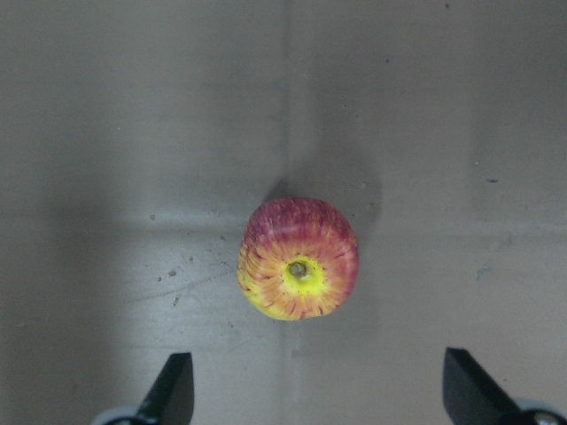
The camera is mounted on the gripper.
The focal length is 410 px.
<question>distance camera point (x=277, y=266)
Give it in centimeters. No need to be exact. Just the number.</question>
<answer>20</answer>
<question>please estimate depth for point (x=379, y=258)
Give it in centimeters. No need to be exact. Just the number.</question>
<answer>27</answer>
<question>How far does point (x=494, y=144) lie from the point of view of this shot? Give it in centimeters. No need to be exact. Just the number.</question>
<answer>26</answer>
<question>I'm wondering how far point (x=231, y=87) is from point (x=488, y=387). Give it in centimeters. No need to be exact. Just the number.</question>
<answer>21</answer>
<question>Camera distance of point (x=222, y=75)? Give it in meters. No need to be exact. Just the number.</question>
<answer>0.25</answer>
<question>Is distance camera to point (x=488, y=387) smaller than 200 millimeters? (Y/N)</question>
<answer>Y</answer>
